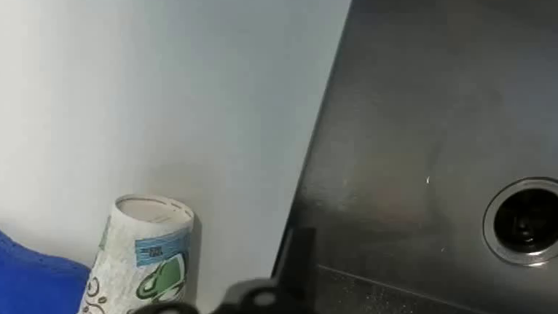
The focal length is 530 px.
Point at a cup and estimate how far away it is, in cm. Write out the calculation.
Pixel: (139, 266)
Opposite edges: (93, 264), (185, 297)
Apparent span = sqrt((185 - 93)^2 + (297 - 264)^2) = 98 px
Real span ≈ 7.3 cm
Depth = focal length * real span / apparent span = 530 * 7.3 / 98 = 39.5 cm
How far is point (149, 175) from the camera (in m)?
0.44
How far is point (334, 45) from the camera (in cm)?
39.4
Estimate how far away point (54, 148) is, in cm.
43.6
